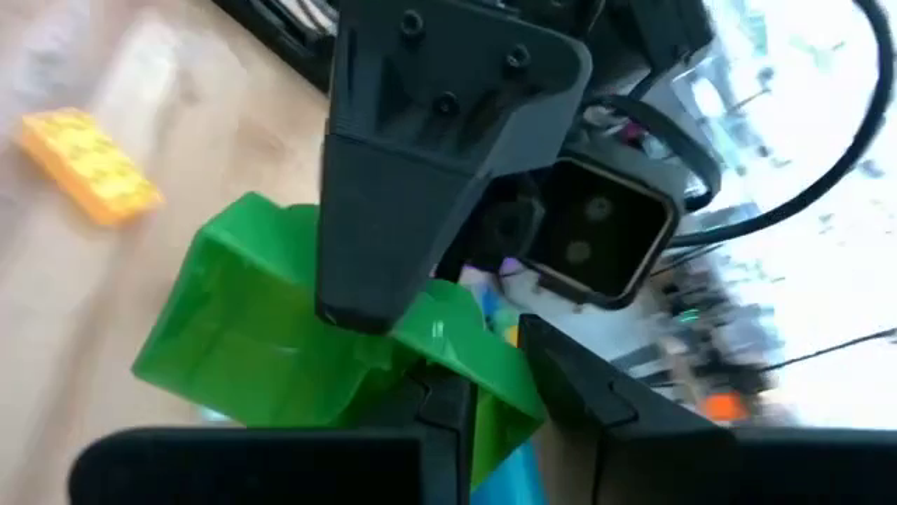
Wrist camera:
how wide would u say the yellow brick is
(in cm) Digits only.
3.7
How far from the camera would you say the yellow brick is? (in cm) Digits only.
24.7
